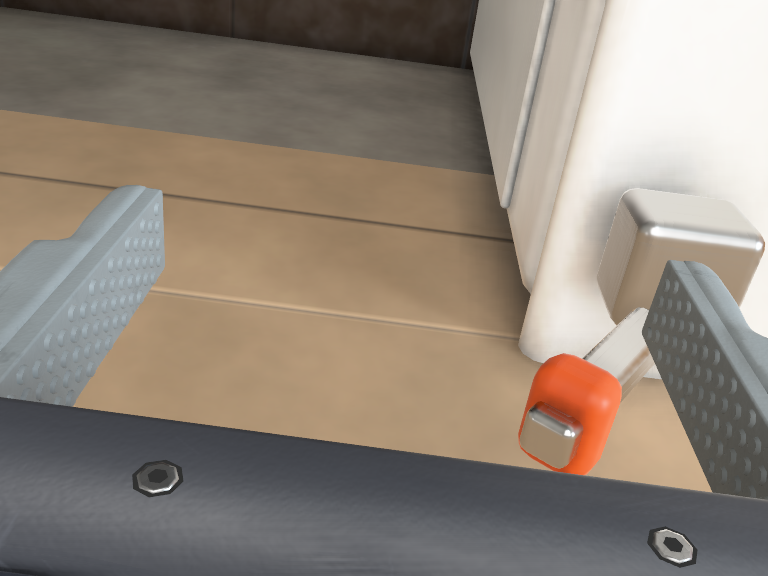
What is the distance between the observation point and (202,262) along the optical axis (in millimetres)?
519

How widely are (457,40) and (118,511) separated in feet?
3.689

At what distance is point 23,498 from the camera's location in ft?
0.217

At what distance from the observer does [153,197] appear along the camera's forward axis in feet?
0.504

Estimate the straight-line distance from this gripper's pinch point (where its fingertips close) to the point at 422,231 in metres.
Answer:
0.445

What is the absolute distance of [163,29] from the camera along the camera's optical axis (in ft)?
3.675

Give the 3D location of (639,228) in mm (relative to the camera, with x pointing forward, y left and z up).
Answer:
(336, -118, 28)

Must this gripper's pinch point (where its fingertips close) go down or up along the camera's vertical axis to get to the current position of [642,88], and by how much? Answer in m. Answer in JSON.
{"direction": "up", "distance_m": 0.096}

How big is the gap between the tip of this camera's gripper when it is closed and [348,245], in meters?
0.407

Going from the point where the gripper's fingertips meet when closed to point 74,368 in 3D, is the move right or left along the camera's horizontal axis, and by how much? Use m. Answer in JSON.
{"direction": "left", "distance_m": 0.058}

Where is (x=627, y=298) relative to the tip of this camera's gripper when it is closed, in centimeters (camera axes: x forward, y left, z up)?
(18.4, -11.1, -1.1)

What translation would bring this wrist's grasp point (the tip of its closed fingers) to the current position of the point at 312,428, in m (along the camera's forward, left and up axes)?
(0.219, 0.044, -0.080)

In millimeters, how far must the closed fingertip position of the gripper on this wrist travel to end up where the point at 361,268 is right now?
376

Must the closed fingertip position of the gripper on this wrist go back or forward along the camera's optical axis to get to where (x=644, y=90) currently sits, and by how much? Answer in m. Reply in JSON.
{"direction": "forward", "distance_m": 0.207}

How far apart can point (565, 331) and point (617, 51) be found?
0.548ft

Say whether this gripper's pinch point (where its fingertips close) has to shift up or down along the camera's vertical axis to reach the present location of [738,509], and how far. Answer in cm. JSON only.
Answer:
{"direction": "down", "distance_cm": 2.9}

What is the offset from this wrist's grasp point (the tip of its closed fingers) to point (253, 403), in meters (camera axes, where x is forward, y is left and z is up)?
(0.230, 0.077, -0.068)

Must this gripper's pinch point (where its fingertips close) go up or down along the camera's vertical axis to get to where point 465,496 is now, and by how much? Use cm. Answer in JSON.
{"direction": "down", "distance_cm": 2.7}

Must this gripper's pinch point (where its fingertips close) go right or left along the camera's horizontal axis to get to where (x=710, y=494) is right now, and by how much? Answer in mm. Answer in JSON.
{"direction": "right", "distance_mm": 29}

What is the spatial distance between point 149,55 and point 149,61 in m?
0.031
